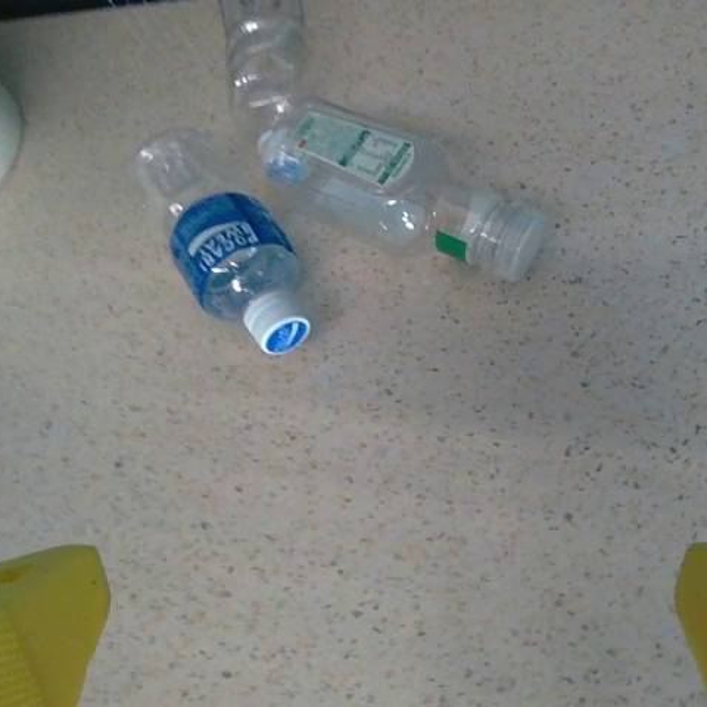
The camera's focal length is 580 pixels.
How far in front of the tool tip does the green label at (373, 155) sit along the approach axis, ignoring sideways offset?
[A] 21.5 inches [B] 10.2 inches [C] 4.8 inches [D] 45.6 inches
[B]

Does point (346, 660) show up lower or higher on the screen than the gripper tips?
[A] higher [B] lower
[B]

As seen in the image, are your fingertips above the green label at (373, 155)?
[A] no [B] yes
[A]

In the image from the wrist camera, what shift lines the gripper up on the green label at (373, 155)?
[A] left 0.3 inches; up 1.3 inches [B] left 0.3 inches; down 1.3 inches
[A]

